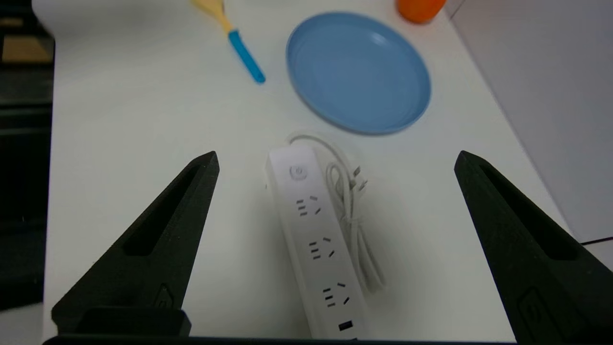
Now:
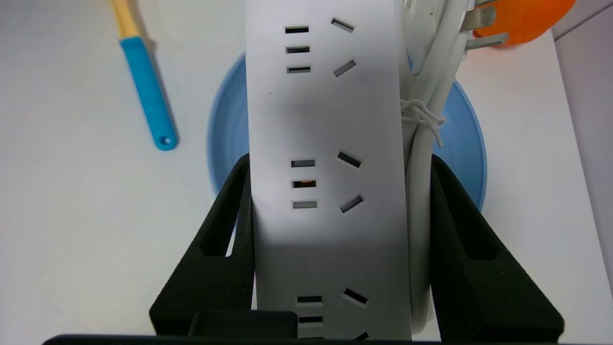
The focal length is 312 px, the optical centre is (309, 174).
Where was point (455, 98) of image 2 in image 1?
[404, 46]
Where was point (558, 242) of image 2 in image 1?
[482, 118]
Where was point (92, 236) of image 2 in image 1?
[234, 124]
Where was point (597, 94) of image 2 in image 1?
[479, 38]
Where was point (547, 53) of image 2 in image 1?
[449, 26]
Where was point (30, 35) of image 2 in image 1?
[178, 37]
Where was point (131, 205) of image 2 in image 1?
[249, 109]
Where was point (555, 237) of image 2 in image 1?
[480, 115]
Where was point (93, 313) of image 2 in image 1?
[244, 158]
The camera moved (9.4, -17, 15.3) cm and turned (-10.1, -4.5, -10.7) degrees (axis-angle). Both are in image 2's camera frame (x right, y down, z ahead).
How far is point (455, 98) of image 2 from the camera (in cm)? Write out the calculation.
Match in image 1: (404, 46)
Lens distortion: small
Corrected for the turn = (404, 46) rotated by (10.1, 4.5, 10.7) degrees = (472, -3)
Shift in y = -3 − 98 = -101 px
Pixels from centre = -3 − 174 = -177 px
Depth = (focal length × move down − pixels from centre × move ahead) / shift = (312 × (-17) − (-177) × 15.3) / (-101) = (-5304 − (-2708.1)) / (-101) = -2595.9 / (-101) = 25.7 cm
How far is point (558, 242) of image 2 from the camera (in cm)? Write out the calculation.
Match in image 1: (482, 118)
Lens distortion: small
Corrected for the turn = (482, 118) rotated by (10.1, 4.5, 10.7) degrees = (537, 94)
Shift in y = 94 − 242 = -148 px
Pixels from centre = 94 − 174 = -80 px
Depth = (focal length × move down − pixels from centre × move ahead) / shift = (312 × (-17) − (-80) × 15.3) / (-148) = (-5304 − (-1224)) / (-148) = -4080 / (-148) = 27.6 cm
